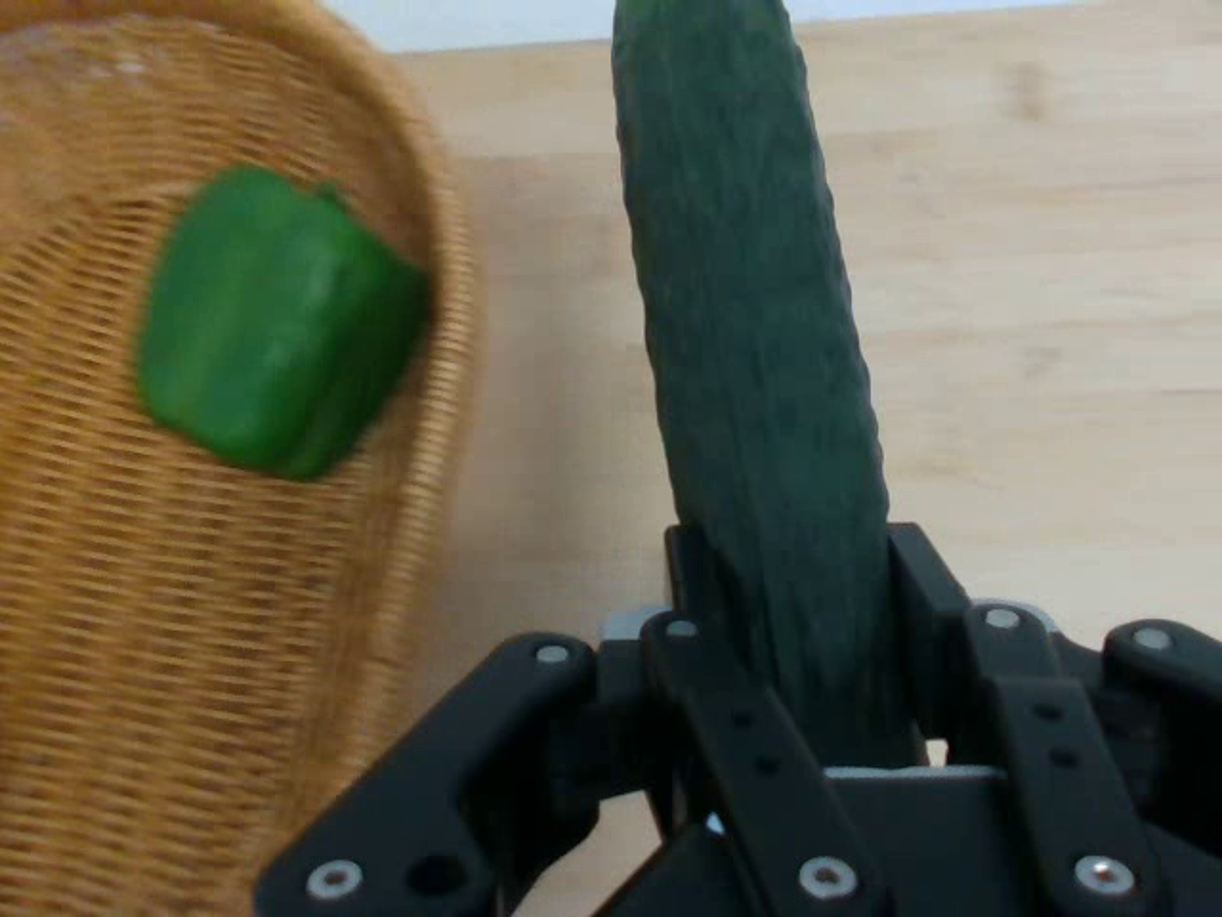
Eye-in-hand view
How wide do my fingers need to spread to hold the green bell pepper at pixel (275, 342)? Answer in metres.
0.074 m
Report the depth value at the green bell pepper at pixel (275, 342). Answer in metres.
0.312 m
